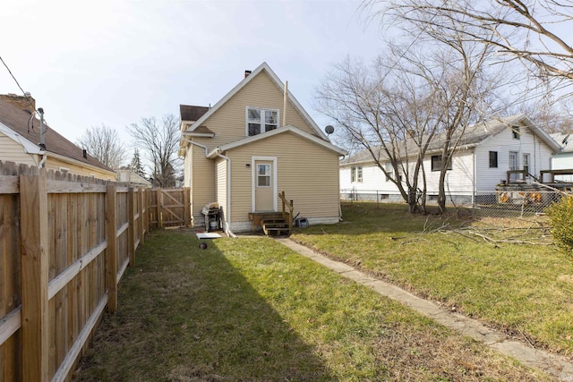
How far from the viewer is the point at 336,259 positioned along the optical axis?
267 inches

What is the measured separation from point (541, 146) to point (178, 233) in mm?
22787

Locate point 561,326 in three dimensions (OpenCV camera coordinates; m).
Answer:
(2.96, 1.46, 3.21)

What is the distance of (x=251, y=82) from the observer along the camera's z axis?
45.0 feet

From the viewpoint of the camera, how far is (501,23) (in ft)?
11.1

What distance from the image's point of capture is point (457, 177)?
59.0ft

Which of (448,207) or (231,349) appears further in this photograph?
(448,207)

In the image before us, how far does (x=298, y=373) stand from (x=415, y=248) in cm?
532

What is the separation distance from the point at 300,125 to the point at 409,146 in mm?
9616

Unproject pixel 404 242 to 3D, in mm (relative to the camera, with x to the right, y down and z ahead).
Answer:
(3027, 1335, 7668)

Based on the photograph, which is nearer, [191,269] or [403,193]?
[191,269]

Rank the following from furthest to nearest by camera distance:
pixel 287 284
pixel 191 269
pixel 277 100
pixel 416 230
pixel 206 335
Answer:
1. pixel 277 100
2. pixel 416 230
3. pixel 191 269
4. pixel 287 284
5. pixel 206 335

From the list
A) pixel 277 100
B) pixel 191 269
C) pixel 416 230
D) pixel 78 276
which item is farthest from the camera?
pixel 277 100

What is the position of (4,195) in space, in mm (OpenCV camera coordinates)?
(-1522, 24, 1606)

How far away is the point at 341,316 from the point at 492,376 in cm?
160

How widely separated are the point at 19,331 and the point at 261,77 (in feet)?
44.7

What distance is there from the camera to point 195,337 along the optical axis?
3.29 metres

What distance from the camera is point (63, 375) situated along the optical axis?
2.24 m

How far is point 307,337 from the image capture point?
323 centimetres

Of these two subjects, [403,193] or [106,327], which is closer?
[106,327]

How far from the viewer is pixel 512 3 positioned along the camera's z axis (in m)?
3.22

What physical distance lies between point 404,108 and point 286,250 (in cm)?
929

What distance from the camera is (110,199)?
3.88m
